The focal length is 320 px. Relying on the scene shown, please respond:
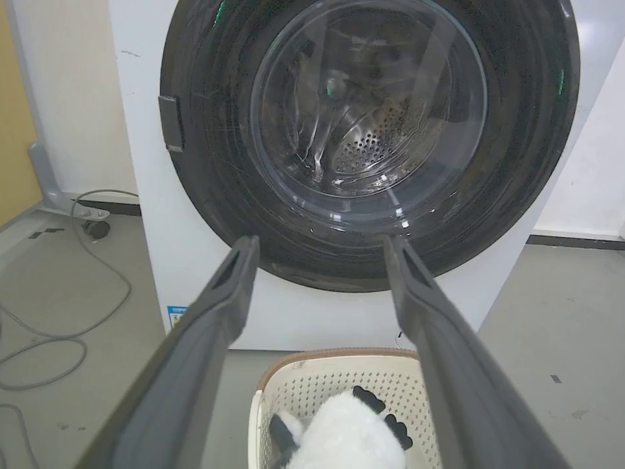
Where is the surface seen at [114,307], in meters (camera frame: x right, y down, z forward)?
(-0.449, 0.166, 0.742)

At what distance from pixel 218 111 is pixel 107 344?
21.80 inches

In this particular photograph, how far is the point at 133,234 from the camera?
97.9cm

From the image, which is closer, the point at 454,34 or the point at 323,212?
the point at 454,34

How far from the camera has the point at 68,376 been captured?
59.5 cm

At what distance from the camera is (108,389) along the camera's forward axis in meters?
0.581

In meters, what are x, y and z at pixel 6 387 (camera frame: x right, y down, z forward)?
(-0.543, 0.272, 0.564)

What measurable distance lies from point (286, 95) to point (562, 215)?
1.138 m

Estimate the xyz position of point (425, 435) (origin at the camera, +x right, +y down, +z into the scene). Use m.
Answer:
(0.182, 0.325, 0.506)

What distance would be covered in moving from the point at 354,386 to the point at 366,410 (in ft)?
0.142

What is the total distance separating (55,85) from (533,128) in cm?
110.9

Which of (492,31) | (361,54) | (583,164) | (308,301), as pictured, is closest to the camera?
(492,31)

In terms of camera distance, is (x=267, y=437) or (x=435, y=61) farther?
(x=267, y=437)

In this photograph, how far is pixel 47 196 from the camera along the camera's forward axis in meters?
0.935

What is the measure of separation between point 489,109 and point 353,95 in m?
0.180

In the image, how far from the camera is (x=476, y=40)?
0.356 metres

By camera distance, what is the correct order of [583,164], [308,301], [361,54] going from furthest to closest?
[583,164] → [308,301] → [361,54]

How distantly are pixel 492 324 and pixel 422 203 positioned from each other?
1.630 ft

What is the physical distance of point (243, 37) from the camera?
339mm

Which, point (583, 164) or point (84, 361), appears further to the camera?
point (583, 164)

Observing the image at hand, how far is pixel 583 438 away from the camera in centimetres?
55.6

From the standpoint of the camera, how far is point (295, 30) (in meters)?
0.362

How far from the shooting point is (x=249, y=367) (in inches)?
25.02
